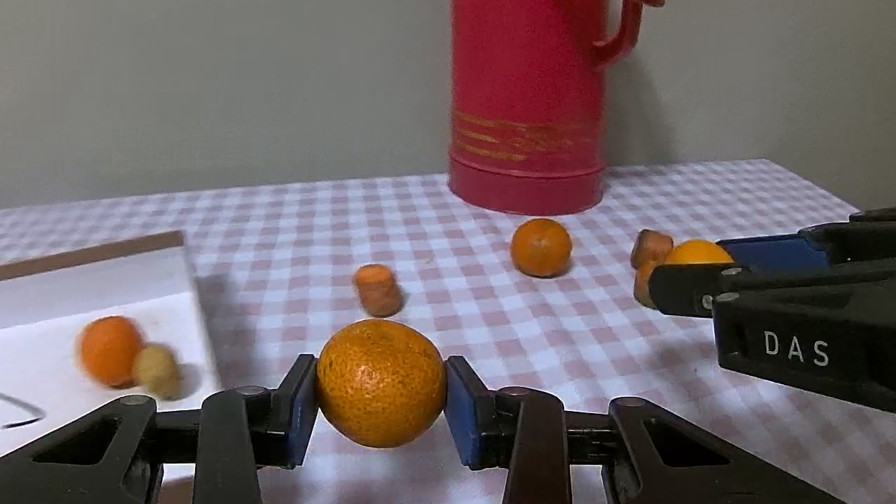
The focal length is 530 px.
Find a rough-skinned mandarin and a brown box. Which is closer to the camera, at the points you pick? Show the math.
Rough-skinned mandarin: at (381, 383), depth: about 13.2 cm
Brown box: at (31, 311), depth: about 29.6 cm
Comparison: 13.2 < 29.6
Closer: rough-skinned mandarin
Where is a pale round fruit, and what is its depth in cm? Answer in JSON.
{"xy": [156, 369], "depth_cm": 24.0}
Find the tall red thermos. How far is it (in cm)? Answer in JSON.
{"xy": [531, 36], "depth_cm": 38.9}
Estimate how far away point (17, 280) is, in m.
0.287
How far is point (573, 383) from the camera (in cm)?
25.0
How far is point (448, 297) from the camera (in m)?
0.332
